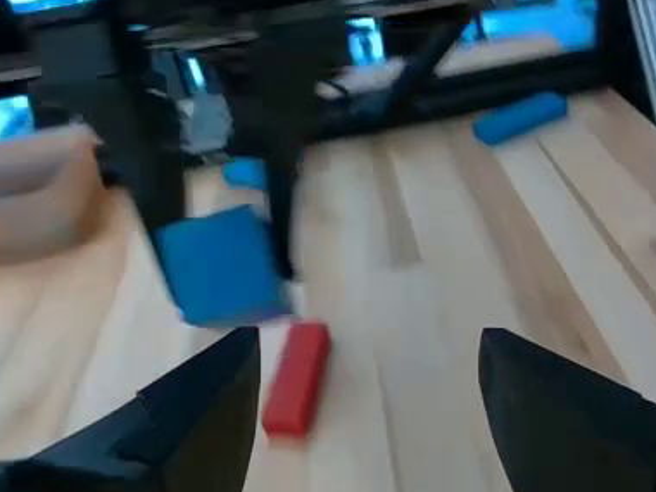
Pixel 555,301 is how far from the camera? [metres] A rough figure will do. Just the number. 0.35
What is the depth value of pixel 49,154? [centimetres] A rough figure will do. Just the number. 57
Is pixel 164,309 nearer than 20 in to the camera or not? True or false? True
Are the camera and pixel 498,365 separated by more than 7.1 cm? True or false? True
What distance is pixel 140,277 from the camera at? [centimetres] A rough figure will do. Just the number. 45
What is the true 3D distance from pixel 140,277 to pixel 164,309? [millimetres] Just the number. 55
